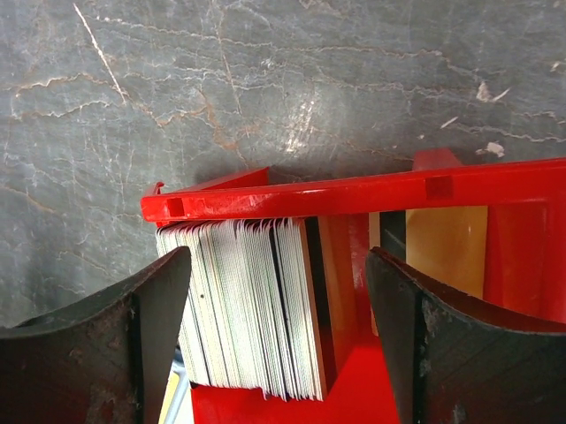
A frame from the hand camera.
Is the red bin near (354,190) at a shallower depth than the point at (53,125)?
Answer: yes
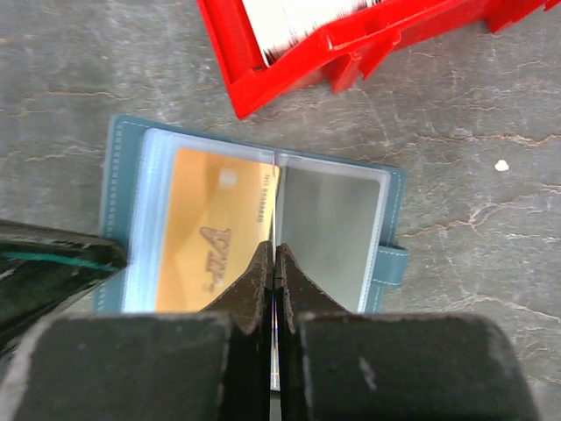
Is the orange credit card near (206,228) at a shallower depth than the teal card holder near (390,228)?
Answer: yes
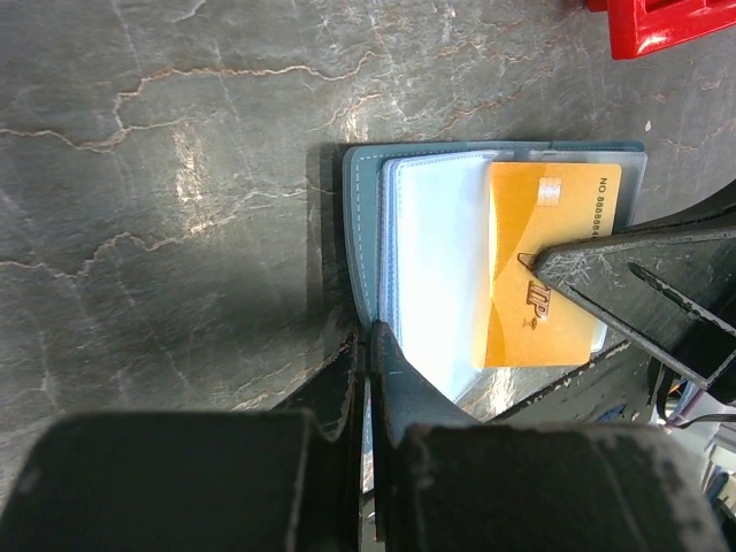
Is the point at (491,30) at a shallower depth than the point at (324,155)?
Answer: no
